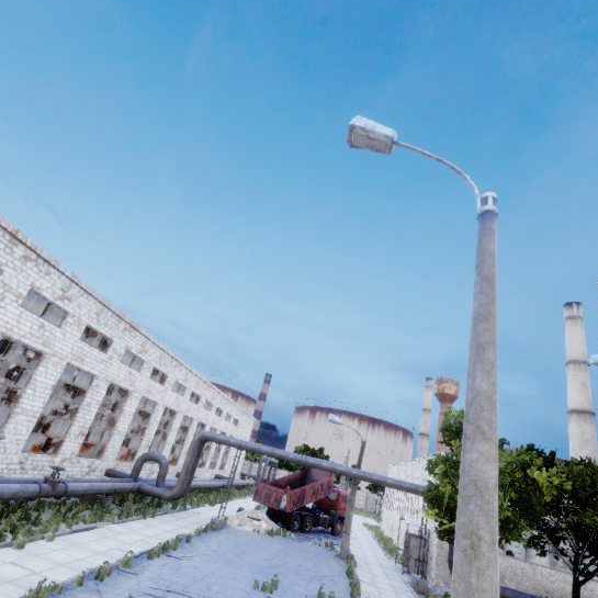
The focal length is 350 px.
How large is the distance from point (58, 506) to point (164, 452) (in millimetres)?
18526

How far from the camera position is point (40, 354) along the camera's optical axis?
19819 mm

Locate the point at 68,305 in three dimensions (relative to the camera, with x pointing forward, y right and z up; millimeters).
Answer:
(20111, -13208, -459)

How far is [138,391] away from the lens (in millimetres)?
27928

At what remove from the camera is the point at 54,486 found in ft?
49.8

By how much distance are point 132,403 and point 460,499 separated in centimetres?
2859

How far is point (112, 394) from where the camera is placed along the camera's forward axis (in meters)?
52.6

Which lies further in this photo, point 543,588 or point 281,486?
point 281,486

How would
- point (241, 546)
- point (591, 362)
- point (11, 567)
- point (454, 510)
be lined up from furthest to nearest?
point (241, 546), point (454, 510), point (591, 362), point (11, 567)

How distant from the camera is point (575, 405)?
134 ft

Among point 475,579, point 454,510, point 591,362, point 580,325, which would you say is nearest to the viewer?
point 475,579

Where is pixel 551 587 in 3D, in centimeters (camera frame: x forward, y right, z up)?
(1955, 1472, -1689)

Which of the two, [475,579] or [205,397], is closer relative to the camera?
[475,579]

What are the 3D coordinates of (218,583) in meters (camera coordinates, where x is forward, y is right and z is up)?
(12.45, -2.98, -10.60)

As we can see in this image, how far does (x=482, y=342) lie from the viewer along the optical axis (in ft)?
14.4

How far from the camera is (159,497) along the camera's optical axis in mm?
21666

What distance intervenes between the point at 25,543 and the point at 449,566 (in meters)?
21.1

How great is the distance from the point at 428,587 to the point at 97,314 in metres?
26.4

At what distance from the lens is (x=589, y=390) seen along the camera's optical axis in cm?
4142

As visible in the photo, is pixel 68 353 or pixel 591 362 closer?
pixel 591 362

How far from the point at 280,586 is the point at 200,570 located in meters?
3.36

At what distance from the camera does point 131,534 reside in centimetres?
1547

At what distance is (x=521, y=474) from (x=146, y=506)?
20.5m
